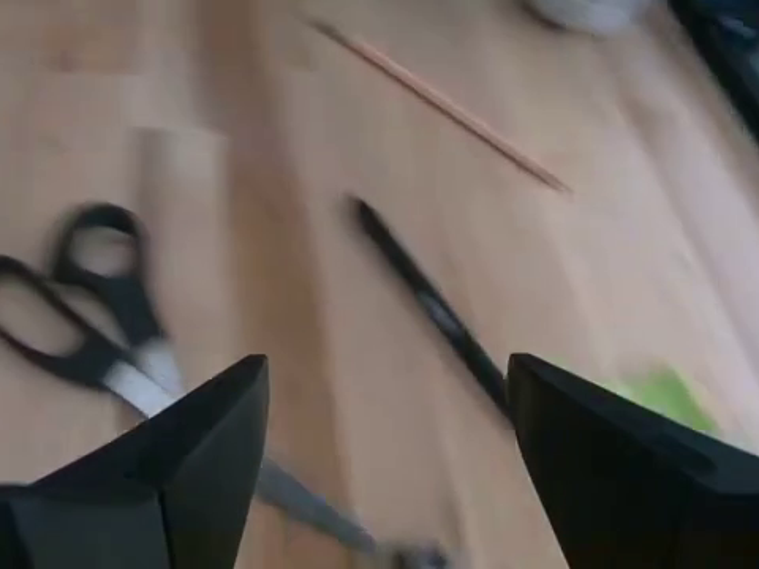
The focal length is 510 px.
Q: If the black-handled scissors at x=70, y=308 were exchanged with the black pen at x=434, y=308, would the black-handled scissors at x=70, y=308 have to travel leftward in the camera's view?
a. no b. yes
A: a.
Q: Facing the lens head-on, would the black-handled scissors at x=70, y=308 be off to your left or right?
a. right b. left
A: a.
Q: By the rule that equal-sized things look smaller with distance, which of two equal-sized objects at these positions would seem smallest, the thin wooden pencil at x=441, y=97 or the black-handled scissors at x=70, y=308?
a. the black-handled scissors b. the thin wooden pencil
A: b.
